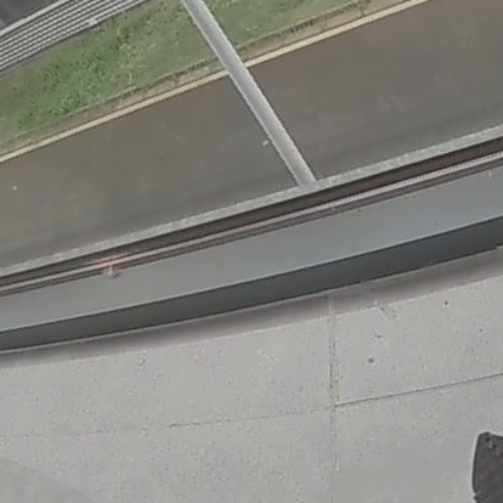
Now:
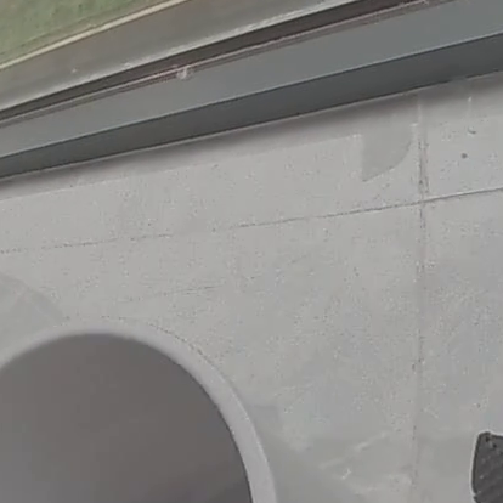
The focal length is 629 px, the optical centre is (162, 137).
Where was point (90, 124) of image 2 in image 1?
[23, 315]
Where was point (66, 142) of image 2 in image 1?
[1, 331]
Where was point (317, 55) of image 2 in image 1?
[233, 259]
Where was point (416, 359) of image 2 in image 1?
out of view
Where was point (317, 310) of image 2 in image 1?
out of view
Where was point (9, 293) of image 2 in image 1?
out of view
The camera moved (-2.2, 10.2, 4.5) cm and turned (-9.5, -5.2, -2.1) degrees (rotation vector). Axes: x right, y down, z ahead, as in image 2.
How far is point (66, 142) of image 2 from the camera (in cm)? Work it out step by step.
Same point in image 1: (1, 331)
Lens distortion: too large to triangulate
Depth ≈ 77.0 cm
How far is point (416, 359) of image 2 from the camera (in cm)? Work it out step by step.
Same point in image 1: out of view, so can't triangulate
Depth ≈ 42.3 cm
